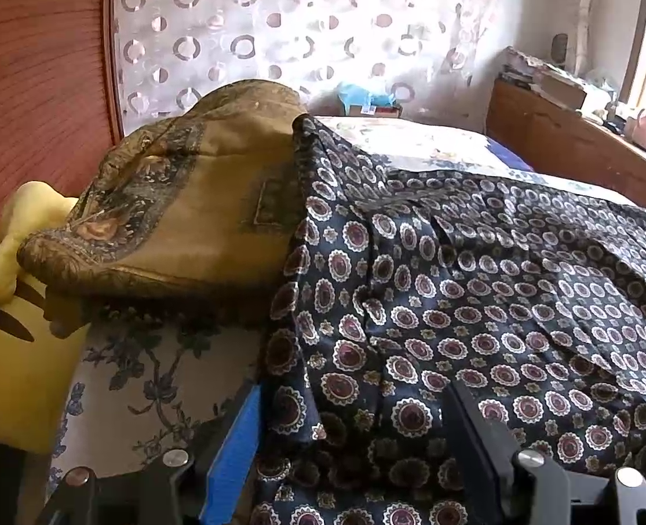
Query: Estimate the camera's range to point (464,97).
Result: 200.0 cm
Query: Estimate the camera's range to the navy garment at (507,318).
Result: 18.8 cm
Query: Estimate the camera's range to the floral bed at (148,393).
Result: 14.7 cm
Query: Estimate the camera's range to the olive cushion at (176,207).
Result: 21.7 cm
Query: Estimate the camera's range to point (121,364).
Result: 15.8 cm
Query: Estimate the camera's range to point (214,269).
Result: 16.1 cm
